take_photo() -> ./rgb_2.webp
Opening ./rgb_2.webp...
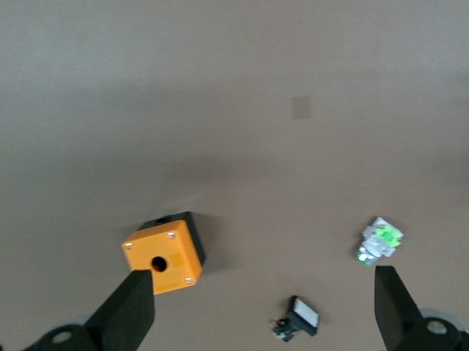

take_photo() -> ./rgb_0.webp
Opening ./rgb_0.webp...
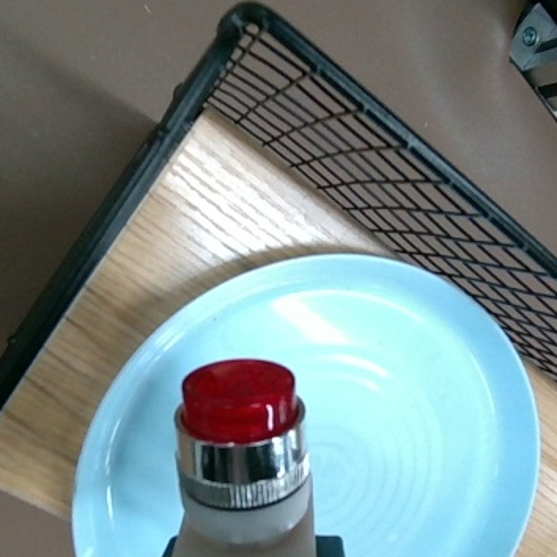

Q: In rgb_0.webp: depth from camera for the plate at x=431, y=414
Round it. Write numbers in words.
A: Twenty-six centimetres
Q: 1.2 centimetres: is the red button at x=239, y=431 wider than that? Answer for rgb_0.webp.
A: Yep
